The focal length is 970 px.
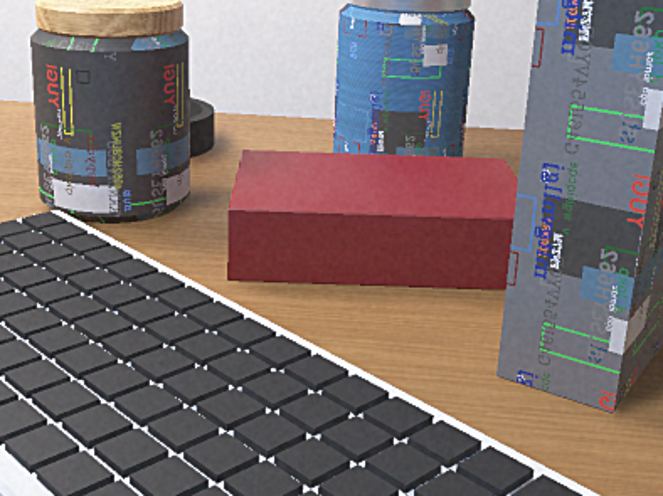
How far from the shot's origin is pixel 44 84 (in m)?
0.486

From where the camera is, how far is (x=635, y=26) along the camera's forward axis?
1.014 ft

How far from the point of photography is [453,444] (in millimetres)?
300

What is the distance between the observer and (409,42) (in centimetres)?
55.3

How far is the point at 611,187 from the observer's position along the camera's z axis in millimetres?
329

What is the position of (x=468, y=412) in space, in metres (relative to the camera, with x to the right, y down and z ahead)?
(0.049, 0.058, 0.351)

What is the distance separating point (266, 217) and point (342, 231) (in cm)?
3.5

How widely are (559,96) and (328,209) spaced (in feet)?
0.453

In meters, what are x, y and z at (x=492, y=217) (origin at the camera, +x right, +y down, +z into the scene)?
(0.072, -0.014, 0.438)

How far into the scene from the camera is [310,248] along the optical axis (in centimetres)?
44.1

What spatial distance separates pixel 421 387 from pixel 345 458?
81 mm

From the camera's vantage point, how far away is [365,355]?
1.269ft

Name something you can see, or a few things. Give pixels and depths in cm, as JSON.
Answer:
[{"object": "jar", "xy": [403, 66], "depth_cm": 55.8}, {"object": "box", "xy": [616, 126], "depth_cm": 32.2}]

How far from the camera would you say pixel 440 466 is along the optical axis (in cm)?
29.0
